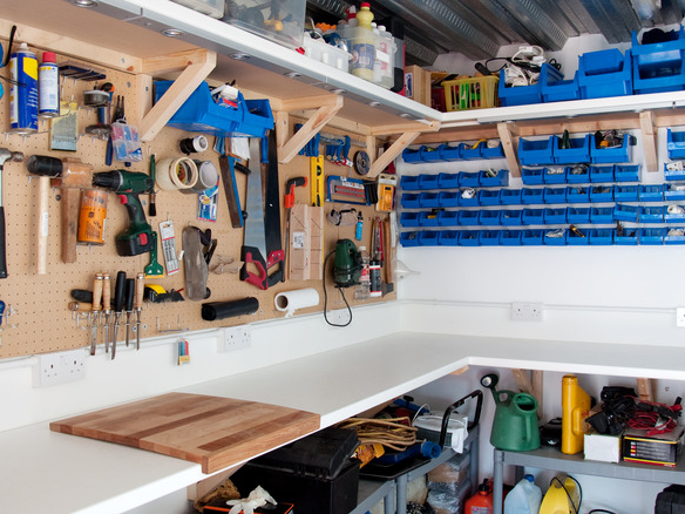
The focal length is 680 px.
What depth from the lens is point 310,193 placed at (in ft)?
9.60

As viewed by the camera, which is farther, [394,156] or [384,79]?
[394,156]

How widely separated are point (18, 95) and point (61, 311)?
1.89 ft

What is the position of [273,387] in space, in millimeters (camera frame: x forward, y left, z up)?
(2246, 227, -432)

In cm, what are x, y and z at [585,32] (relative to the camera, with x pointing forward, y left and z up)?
(336, -120, 111)

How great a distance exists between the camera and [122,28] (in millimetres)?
1756

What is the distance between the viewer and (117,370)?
2.00 m

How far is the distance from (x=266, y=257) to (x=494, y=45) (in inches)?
68.4

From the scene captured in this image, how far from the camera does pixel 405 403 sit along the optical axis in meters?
3.41

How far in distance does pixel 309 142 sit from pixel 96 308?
50.7 inches

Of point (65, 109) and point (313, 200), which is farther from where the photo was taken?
point (313, 200)

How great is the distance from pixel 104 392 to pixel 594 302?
238 cm

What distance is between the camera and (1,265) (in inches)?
65.7

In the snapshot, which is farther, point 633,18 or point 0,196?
point 633,18

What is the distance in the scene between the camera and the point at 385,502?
2.61 m

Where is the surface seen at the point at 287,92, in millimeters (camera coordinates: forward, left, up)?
(2496, 200, 604)

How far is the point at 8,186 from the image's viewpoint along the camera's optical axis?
172 centimetres

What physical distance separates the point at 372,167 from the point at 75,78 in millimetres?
1744

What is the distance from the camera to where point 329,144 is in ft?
9.99

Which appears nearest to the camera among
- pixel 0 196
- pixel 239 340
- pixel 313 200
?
pixel 0 196

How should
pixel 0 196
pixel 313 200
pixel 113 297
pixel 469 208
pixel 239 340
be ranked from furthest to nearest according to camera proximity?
pixel 469 208
pixel 313 200
pixel 239 340
pixel 113 297
pixel 0 196

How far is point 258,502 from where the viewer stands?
2105 mm

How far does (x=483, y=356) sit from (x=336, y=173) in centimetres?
106
